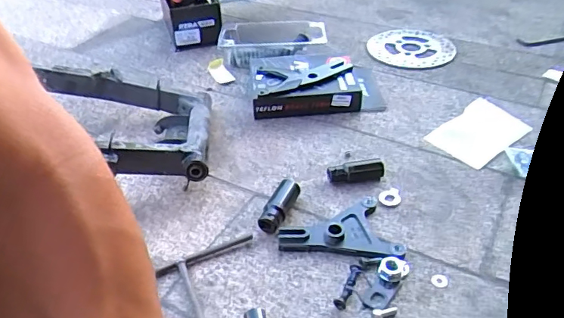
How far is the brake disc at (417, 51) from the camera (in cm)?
100.7
